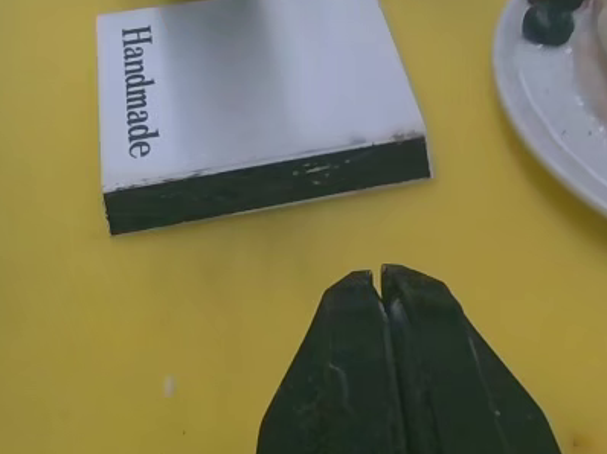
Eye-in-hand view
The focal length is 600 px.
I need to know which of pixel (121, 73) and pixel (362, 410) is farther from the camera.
Pixel (121, 73).
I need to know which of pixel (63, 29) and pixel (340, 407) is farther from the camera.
Pixel (63, 29).
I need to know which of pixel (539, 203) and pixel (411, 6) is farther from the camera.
Pixel (411, 6).
